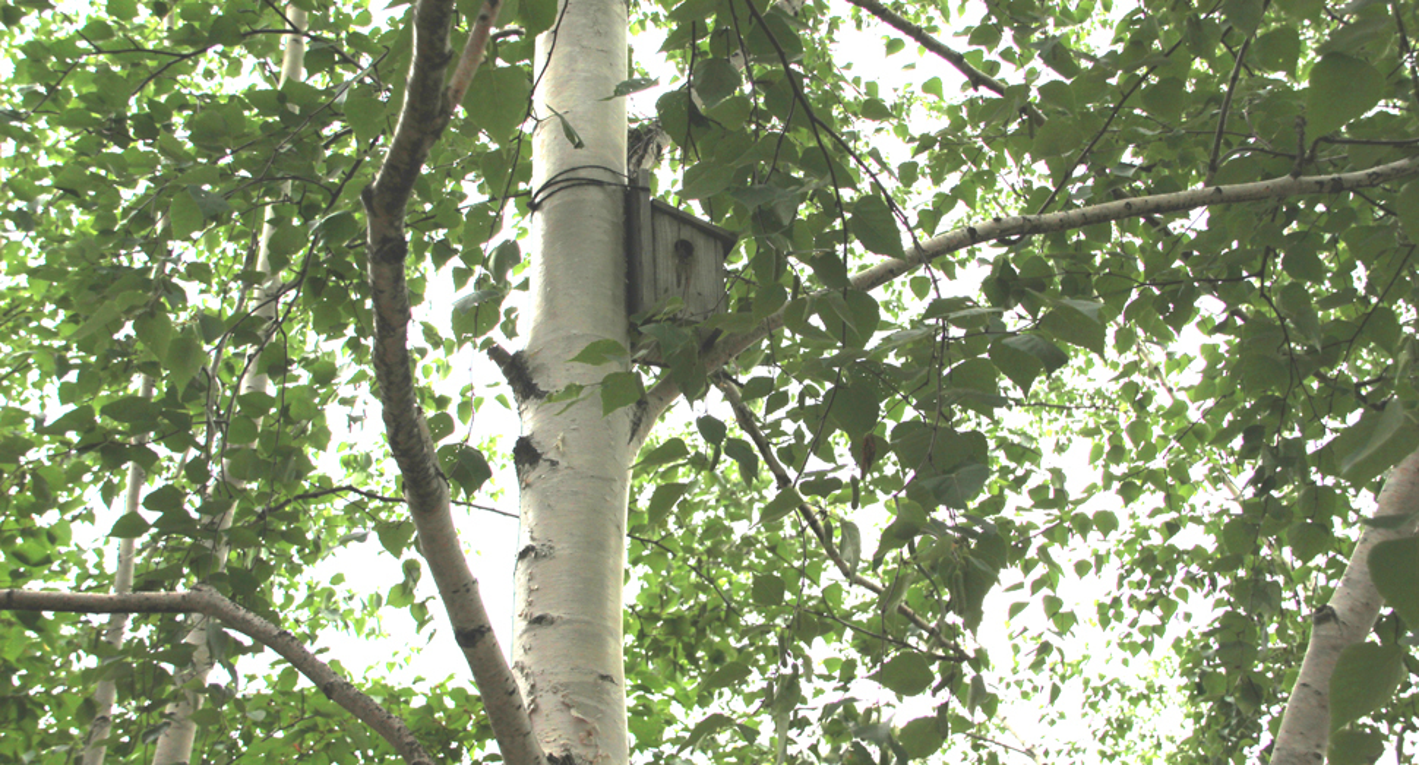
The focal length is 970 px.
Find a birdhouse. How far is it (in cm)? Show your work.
Pixel: (673, 256)
Endpoints: (631, 186), (708, 316)
Apparent size = √((708 - 631)² + (316 - 186)²) = 151 px
Actual size ≈ 25.0 cm
Depth = focal length · actual size / apparent size = 970 · 25.0 / 151 = 160.6 cm
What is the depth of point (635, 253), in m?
1.56
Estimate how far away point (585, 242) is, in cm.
153.3
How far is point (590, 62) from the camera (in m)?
1.74
